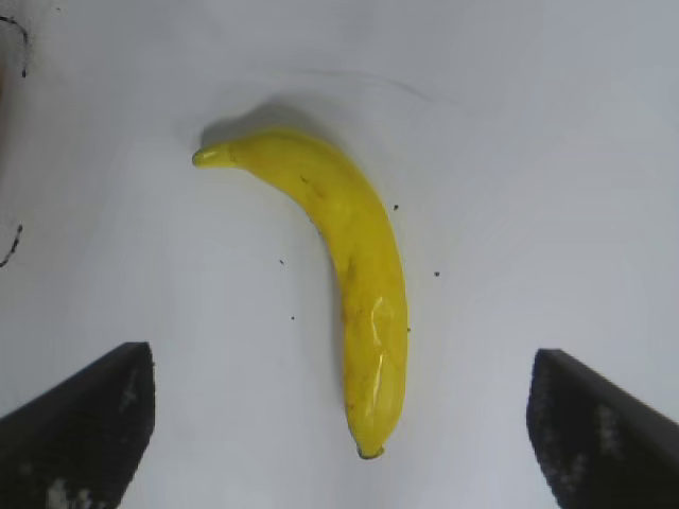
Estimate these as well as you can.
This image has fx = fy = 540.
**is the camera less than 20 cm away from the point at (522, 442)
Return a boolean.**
False

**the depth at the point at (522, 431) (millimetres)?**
284

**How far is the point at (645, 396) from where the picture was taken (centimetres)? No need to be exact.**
28

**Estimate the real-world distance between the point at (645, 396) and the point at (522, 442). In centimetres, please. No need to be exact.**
7

